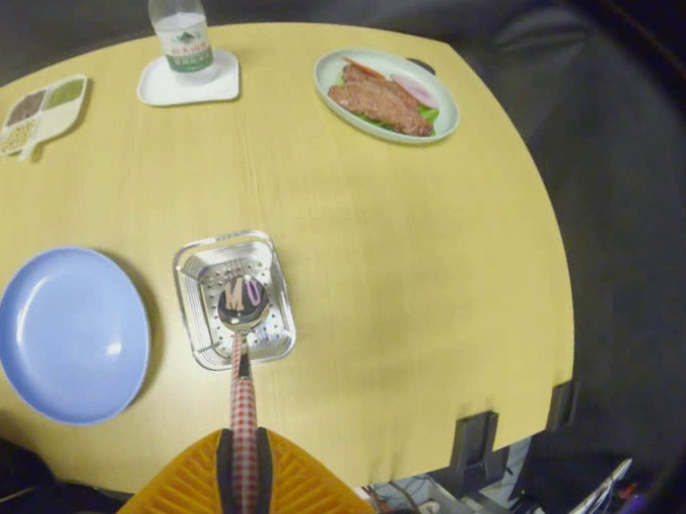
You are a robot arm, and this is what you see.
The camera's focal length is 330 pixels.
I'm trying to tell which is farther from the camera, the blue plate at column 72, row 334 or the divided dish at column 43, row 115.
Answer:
The divided dish
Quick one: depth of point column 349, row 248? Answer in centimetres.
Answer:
~34.3 cm
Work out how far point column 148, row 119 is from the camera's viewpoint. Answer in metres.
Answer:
~0.344 m
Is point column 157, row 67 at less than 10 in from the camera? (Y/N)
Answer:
N
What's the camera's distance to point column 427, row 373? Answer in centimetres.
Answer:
~32.5 cm
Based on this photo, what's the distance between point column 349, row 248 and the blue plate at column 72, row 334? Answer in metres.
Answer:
~0.312 m
